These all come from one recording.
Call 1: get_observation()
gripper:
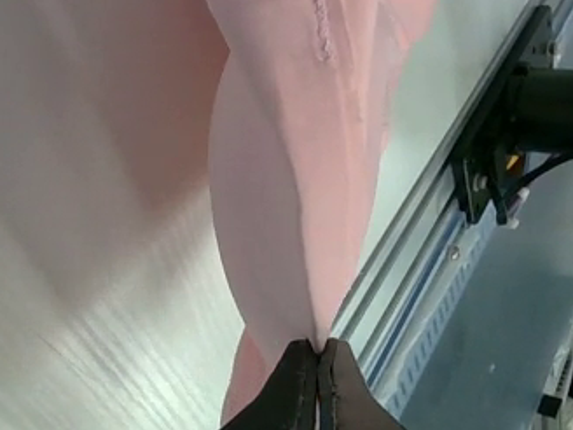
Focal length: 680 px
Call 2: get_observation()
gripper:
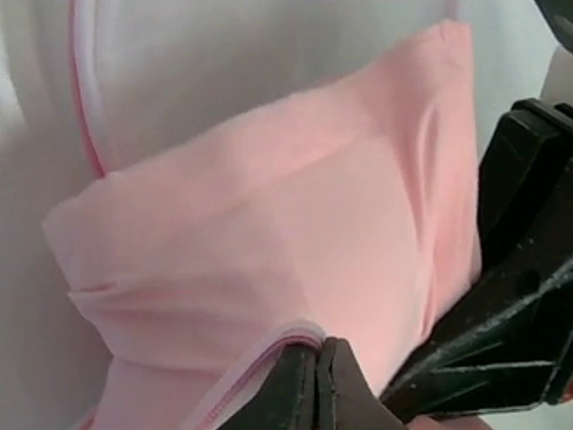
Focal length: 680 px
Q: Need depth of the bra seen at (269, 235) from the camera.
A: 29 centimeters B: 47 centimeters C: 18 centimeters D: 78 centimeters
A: C
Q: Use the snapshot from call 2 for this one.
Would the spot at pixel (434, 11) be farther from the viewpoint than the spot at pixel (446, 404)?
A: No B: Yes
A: B
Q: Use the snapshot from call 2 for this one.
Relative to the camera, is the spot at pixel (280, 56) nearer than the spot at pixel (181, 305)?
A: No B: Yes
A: A
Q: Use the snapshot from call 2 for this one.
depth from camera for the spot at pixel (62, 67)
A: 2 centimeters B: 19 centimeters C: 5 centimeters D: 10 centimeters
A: B
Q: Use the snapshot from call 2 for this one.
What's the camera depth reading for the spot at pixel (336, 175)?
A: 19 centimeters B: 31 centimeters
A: A
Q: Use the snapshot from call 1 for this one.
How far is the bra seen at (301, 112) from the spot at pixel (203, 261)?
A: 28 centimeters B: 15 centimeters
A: B
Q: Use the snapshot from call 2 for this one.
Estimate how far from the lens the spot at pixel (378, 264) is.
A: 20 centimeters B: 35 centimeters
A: A
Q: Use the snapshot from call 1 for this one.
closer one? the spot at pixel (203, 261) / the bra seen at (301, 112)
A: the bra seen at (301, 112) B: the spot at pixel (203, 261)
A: A
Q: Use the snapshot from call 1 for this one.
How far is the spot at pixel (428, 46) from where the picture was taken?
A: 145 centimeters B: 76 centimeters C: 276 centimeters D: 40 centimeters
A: D
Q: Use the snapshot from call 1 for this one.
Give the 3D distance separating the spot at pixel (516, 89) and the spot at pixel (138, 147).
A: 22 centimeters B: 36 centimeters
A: B
